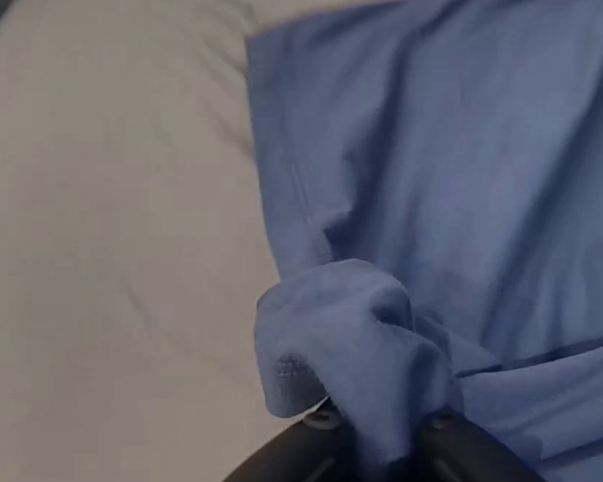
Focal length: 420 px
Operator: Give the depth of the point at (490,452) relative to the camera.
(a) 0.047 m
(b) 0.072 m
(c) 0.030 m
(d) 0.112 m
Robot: (b)
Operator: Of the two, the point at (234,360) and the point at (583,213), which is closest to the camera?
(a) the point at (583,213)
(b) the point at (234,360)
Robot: (a)
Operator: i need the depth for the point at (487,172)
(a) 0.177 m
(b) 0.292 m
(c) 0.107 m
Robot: (a)
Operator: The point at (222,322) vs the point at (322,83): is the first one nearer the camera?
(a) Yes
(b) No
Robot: (a)
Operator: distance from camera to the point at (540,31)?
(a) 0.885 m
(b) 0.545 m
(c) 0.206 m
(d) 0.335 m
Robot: (c)
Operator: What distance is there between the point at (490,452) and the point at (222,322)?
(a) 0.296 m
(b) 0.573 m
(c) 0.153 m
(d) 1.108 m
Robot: (c)
